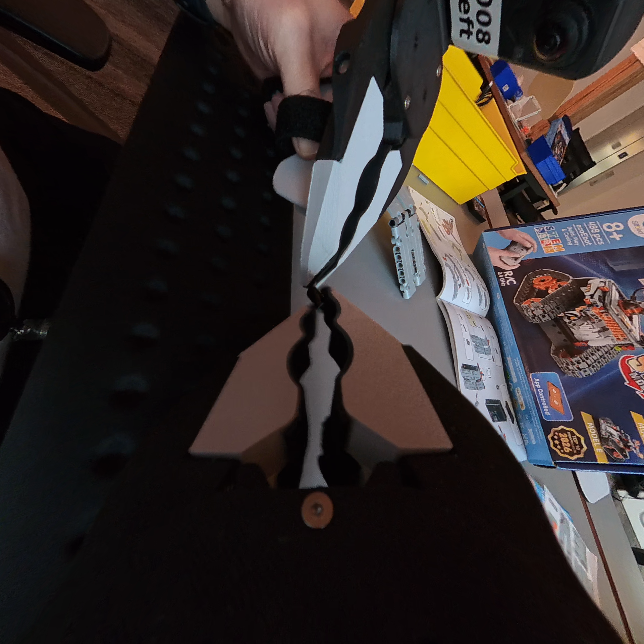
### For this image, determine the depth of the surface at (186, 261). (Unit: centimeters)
Roughly 13.1 centimeters from the viewpoint.

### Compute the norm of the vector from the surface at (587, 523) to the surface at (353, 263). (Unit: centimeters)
approx 48.7 centimeters

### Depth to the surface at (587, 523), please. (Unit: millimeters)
I'd estimate 371 millimeters.

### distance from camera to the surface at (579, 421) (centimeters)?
Somewhere near 28.5 centimeters.

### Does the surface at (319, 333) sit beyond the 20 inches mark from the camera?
No.

